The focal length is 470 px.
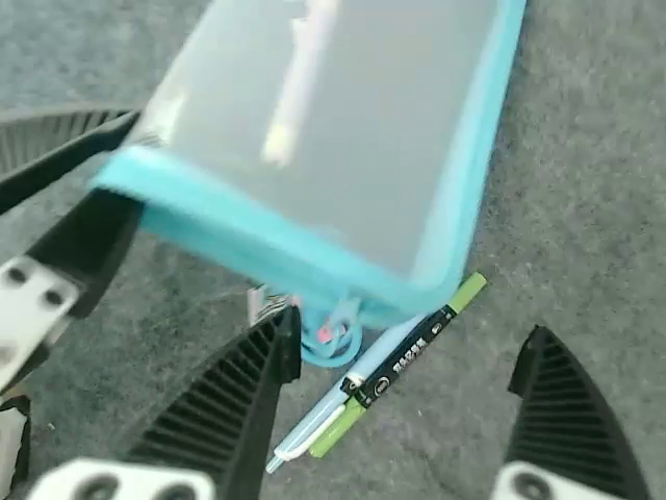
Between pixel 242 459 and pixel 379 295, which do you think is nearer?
pixel 242 459

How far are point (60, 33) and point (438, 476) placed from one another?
320 mm

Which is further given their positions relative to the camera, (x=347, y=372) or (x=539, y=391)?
(x=347, y=372)

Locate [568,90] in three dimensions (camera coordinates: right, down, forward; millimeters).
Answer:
(127, -90, 263)

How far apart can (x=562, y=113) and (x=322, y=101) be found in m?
0.157

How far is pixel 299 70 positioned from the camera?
0.180 meters

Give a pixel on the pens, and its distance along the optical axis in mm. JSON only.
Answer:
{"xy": [387, 367], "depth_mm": 267}

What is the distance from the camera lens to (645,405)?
0.284m

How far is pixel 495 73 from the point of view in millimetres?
209

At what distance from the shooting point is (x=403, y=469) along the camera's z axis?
277 millimetres

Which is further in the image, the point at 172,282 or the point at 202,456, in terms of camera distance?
the point at 172,282

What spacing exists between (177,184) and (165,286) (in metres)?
0.134

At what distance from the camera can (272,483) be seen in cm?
27.4

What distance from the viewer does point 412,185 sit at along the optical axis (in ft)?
0.588

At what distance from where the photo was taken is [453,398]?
275 millimetres

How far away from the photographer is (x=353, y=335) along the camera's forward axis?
262 mm

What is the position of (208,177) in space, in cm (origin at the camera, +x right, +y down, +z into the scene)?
(-4.1, -2.3, 14.6)

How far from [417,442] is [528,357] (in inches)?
7.45
